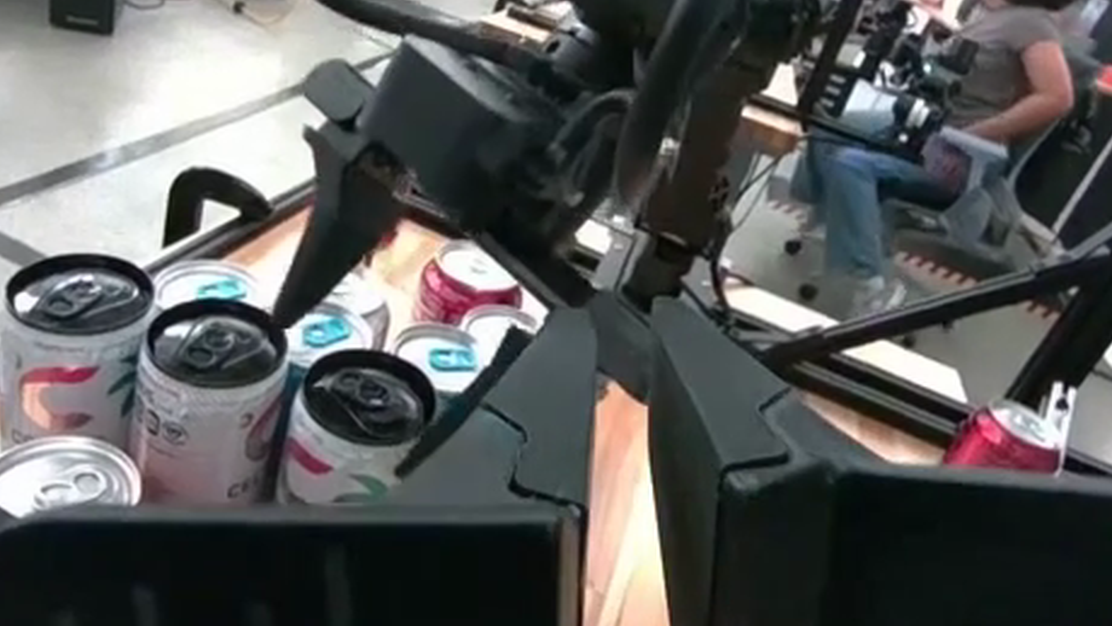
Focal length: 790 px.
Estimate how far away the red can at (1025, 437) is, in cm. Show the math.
Real size: about 7.6 cm
Endpoints: (960, 432), (1061, 440)
Size in pixels = sqrt((1061 - 960)^2 + (440 - 432)^2) = 101 px
Depth = focal length * real size / size in pixels = 790 * 7.6 / 101 = 59.4 cm
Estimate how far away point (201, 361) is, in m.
0.299
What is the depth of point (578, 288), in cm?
26.9
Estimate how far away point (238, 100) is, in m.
3.097
